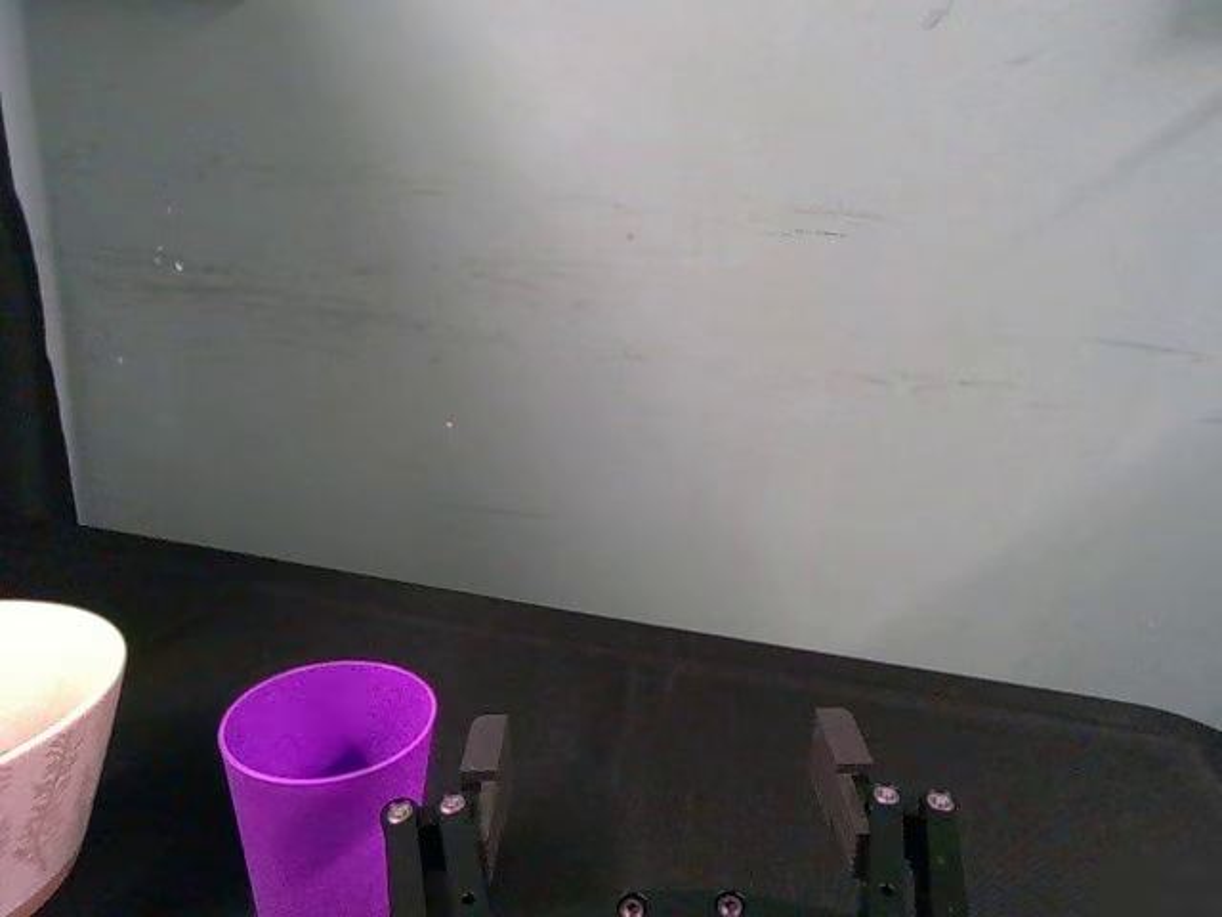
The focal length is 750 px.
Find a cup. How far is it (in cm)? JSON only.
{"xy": [325, 744], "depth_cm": 26.1}
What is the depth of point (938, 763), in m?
0.371
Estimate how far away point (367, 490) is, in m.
0.832
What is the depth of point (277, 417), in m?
0.831
